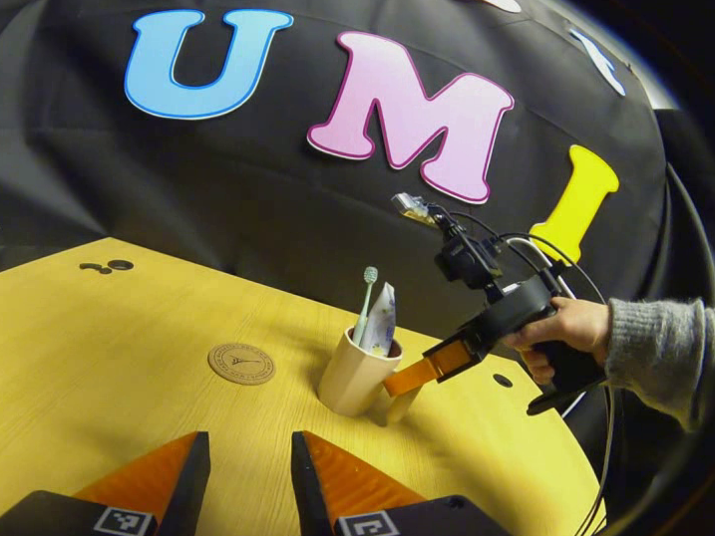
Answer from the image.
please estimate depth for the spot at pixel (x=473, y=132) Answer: 54.3 cm
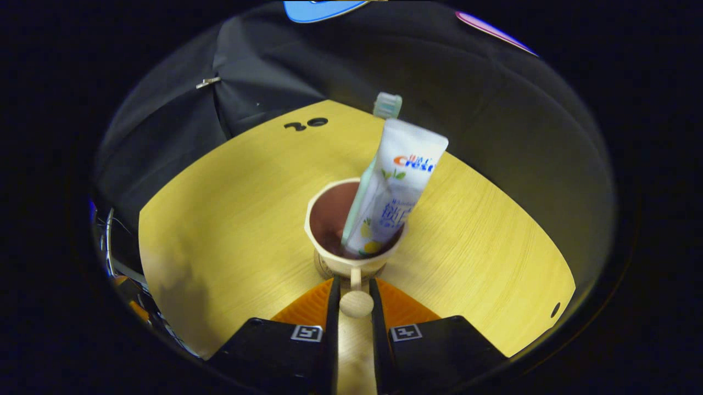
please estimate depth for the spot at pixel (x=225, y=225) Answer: 24.5 cm
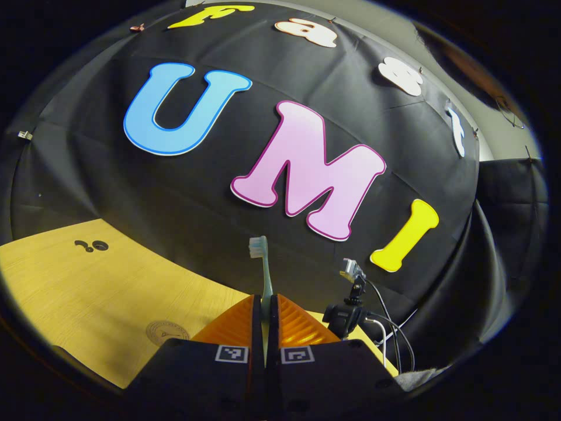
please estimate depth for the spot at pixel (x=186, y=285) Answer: 46.3 cm
